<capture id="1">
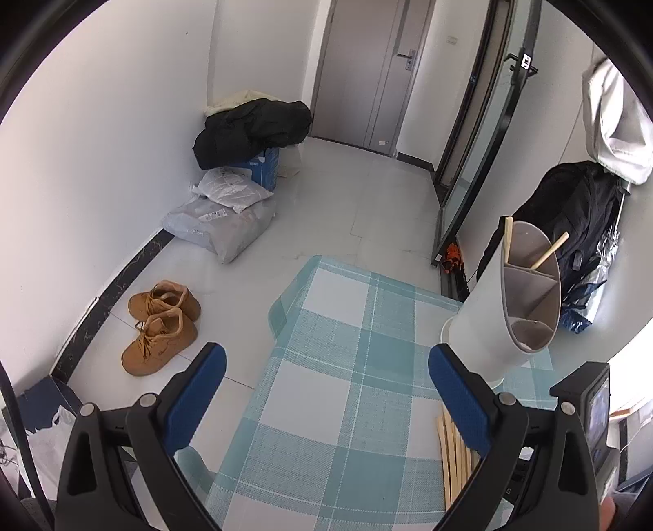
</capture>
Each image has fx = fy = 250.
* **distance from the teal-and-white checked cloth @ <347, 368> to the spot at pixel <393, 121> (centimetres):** 232.5
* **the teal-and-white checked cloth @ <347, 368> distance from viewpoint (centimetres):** 25.7
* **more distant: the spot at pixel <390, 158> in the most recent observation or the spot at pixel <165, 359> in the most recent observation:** spot at pixel <390, 158> in the most recent observation
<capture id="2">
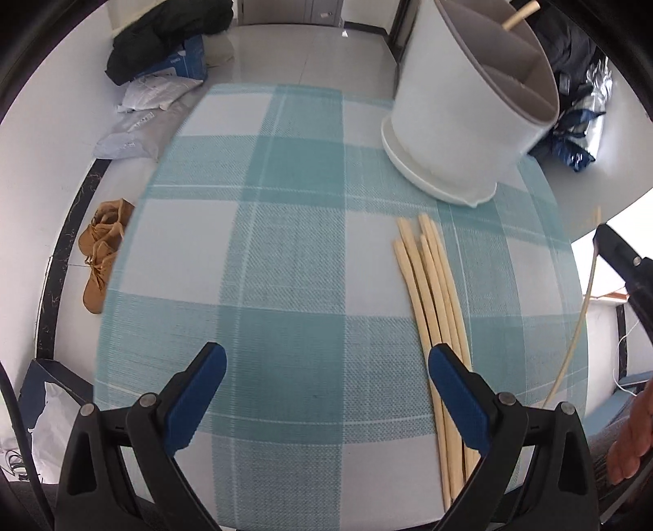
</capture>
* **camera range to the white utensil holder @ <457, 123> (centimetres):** 11.3
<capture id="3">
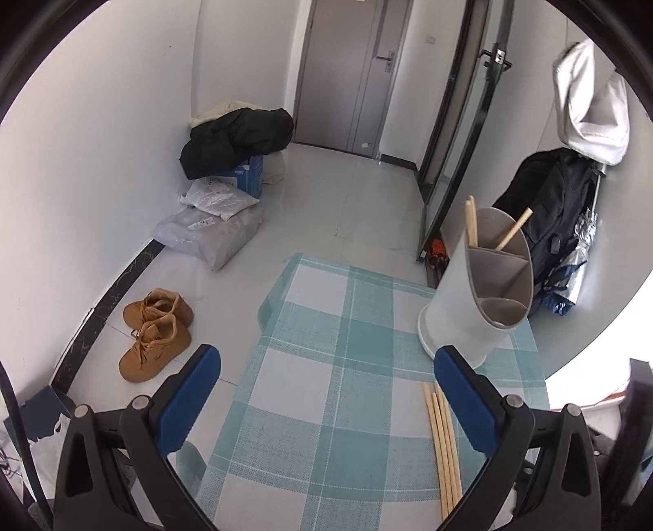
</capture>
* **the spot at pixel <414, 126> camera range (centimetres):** 190.4
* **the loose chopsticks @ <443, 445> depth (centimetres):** 20.6
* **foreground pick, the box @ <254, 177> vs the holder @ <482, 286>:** holder
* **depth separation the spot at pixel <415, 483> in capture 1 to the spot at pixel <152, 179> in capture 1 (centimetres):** 53.7
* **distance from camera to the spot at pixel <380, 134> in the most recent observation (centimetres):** 205.1
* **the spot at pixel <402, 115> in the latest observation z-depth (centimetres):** 186.4
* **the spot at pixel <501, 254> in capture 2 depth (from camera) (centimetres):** 17.4
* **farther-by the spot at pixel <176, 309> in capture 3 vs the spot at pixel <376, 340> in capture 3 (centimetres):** 34.7
